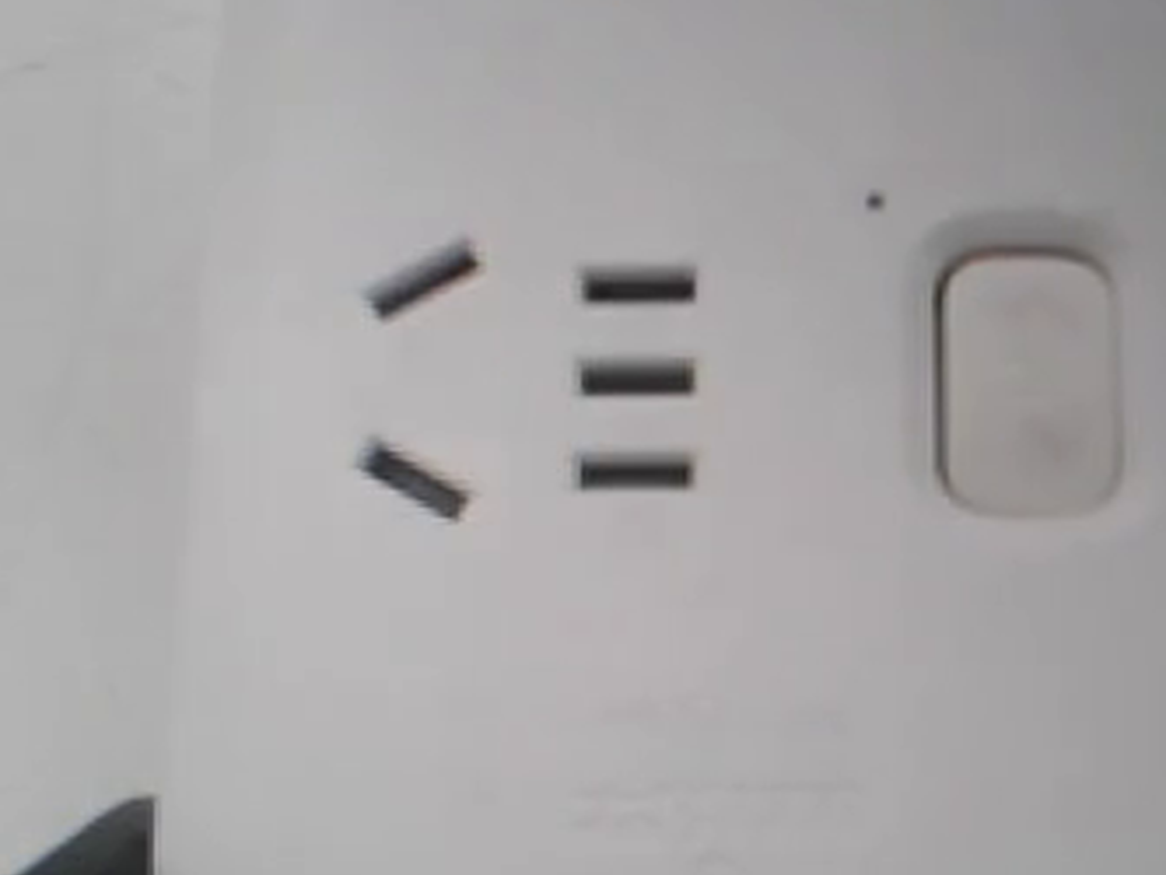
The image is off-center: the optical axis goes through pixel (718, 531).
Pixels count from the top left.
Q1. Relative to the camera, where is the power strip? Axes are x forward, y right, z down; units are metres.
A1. (0.105, 0.001, 0.015)

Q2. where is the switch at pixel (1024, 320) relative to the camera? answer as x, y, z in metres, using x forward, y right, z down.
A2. (0.111, 0.020, -0.014)

